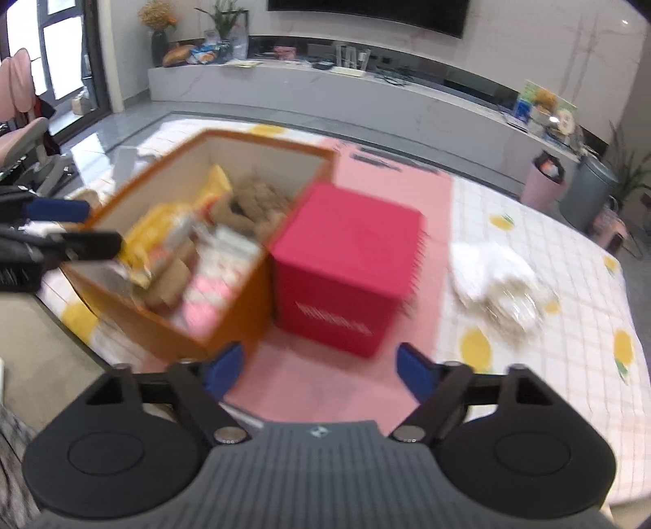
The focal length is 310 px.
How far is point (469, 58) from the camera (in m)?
1.274
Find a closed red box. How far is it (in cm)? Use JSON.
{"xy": [346, 268], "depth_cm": 23.8}
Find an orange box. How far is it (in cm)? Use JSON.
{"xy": [227, 330], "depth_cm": 22.2}
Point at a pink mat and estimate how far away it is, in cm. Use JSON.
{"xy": [317, 390], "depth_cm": 28.9}
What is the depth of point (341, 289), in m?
0.241
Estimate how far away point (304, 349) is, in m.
0.317
